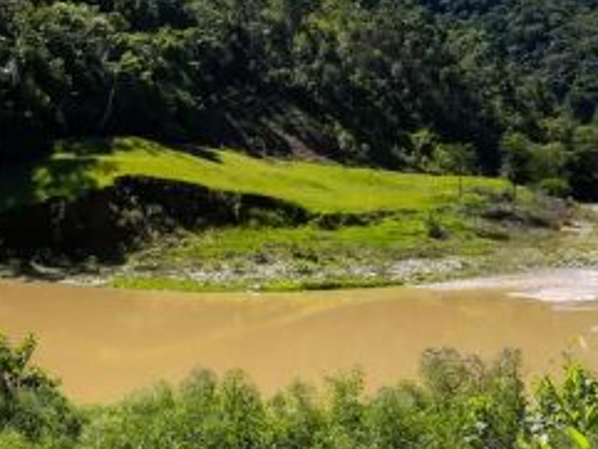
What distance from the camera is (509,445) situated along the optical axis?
43.3 feet

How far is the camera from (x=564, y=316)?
1372 inches

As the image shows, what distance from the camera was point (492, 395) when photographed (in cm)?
1492

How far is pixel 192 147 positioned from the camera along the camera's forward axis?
6020 cm

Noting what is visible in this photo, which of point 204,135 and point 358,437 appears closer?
point 358,437

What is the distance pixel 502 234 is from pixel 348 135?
3102 centimetres

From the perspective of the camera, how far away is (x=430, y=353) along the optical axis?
17.9 metres

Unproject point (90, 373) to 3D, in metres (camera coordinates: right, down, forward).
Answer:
(-5.43, 3.90, 25.11)

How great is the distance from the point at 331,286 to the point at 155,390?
73.4 feet

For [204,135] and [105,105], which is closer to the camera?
[105,105]

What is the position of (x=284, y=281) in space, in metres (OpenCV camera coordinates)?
(-0.71, 2.29, 40.25)

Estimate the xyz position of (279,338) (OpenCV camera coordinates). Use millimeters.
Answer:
(-694, 3486, 30537)

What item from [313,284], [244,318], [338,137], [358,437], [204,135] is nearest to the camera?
[358,437]

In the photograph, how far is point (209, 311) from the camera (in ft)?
114

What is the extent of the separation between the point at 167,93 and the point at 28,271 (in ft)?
74.3

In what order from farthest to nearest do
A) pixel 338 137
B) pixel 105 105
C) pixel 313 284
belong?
pixel 338 137 → pixel 105 105 → pixel 313 284

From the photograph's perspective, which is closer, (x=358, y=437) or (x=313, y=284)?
(x=358, y=437)

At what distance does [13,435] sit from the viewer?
14.4 m

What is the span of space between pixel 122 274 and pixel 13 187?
881 cm

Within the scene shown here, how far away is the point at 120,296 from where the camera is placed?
37662 mm

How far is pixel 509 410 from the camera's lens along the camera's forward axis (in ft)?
46.0

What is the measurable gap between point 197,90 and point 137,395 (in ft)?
179

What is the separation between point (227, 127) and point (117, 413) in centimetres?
5604
